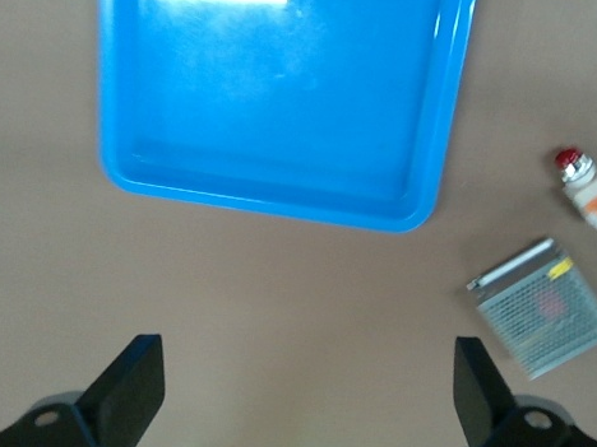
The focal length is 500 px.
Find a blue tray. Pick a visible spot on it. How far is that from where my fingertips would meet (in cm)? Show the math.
Where the fingertips would meet: at (308, 364), depth ≈ 16.4 cm
Blue tray: at (282, 60), depth ≈ 48.0 cm
Ahead = object depth − fingertip depth = 48.0 − 16.4 = 31.6 cm
Right of the fingertips ≈ -4.5 cm
Down from the fingertips ≈ -17.6 cm
Distance = √(ahead² + right² + down²) = √(31.6² + (-4.5)² + (-17.6)²) = 36.4 cm
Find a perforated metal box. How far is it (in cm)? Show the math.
Pixel: (537, 302)
Edge pixels: (509, 259), (573, 357)
Apparent span = √((573 − 509)² + (357 − 259)²) = 117 px
Actual span ≈ 12.3 cm
Distance from the camera = focal length × actual span / apparent span = 500 × 12.3 / 117 = 52.6 cm
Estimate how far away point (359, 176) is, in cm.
50.9
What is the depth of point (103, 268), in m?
0.56
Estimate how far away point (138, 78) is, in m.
0.49
